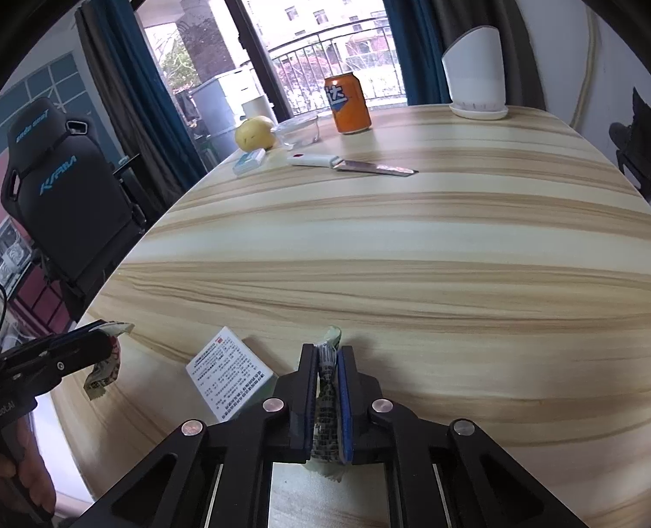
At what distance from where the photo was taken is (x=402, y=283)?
16.2cm

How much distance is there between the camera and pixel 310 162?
1.155ft

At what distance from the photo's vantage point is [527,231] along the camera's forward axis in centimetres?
15.7

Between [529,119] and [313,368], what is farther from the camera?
[529,119]

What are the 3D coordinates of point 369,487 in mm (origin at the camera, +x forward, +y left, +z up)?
(83, -19, -95)

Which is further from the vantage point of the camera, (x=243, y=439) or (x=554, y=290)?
(x=554, y=290)

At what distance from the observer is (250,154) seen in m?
0.477

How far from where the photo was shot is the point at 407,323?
0.460ft

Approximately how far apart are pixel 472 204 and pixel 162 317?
11.80 inches

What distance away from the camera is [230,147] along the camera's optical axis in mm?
1949

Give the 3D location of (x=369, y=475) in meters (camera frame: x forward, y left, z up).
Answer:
(0.087, -0.019, -0.091)

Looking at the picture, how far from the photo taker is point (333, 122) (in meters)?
0.532

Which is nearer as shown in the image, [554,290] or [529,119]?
[554,290]

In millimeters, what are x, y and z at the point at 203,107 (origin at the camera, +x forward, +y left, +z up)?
(1717, 981, 1291)

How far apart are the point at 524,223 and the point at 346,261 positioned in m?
0.146

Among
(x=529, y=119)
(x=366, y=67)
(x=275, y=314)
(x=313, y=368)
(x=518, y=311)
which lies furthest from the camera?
(x=366, y=67)

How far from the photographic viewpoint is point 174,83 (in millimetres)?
1413

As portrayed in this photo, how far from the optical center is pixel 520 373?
9.6 centimetres

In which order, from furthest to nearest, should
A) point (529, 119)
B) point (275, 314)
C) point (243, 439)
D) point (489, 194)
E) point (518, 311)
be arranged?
point (529, 119)
point (489, 194)
point (275, 314)
point (518, 311)
point (243, 439)

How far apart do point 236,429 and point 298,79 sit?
3.388 m

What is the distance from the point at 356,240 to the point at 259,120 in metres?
0.422

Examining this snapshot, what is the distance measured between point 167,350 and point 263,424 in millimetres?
163

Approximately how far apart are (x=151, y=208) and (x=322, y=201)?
234.0 cm
